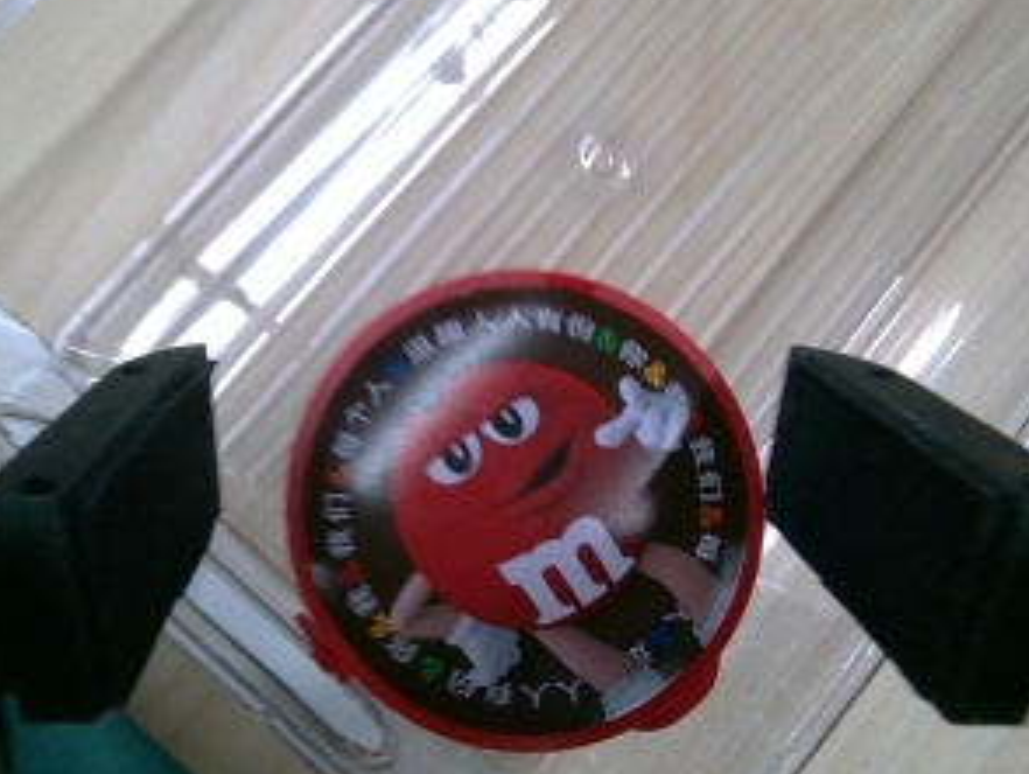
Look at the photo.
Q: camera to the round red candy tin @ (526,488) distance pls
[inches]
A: 3.4 in
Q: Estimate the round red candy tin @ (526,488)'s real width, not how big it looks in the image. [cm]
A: 5.4 cm
